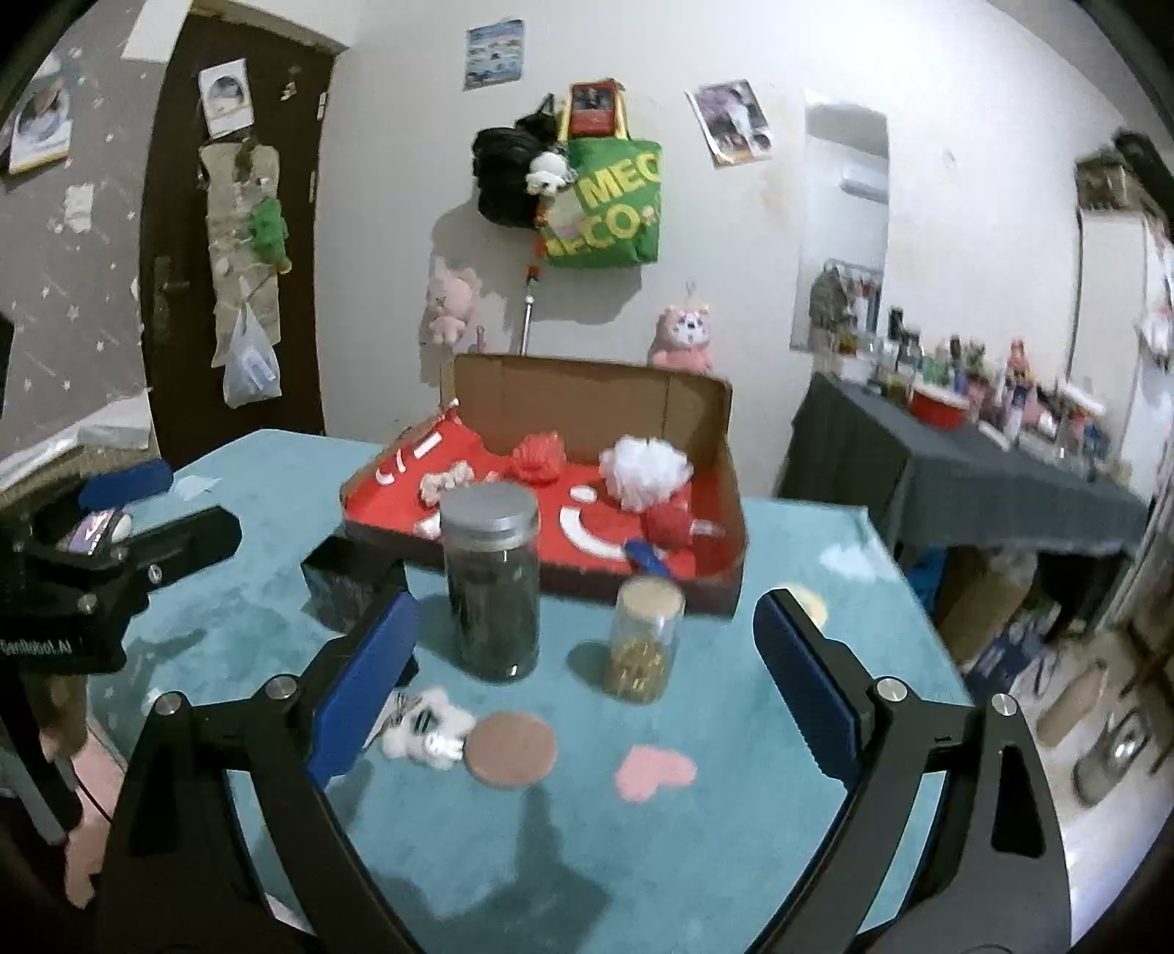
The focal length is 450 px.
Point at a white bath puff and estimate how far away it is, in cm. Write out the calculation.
Location: (642, 475)
Edge pixels: (610, 494), (673, 447)
Size in pixels = √((673 − 610)² + (494 − 447)²) = 79 px
Actual size ≈ 8.7 cm
Distance = focal length × actual size / size in pixels = 450 × 8.7 / 79 = 49.6 cm
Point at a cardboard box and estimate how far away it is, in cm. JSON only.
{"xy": [511, 395], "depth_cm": 57.7}
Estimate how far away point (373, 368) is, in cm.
157.3
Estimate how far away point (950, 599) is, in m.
1.003
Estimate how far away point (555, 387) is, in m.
0.562
